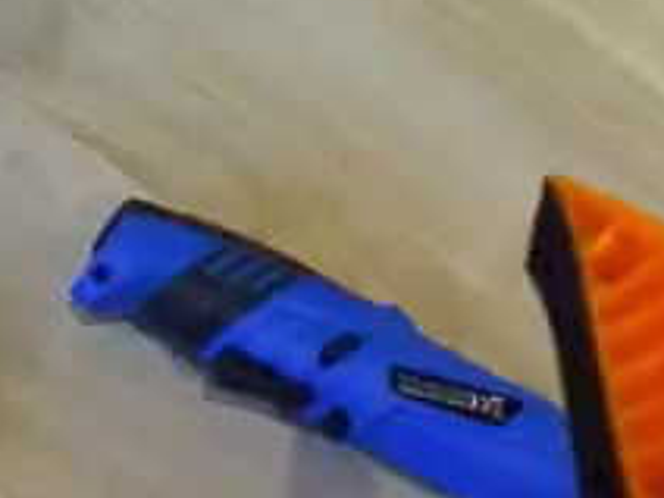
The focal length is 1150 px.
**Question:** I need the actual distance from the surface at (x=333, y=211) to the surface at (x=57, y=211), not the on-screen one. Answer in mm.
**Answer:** 107 mm

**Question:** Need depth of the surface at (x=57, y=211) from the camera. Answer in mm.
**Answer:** 404 mm

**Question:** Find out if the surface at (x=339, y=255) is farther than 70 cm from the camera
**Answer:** no

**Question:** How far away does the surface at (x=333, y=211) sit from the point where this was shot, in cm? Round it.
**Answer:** 45 cm

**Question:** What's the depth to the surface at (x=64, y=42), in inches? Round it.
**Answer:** 17 in

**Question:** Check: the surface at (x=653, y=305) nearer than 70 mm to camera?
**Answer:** no

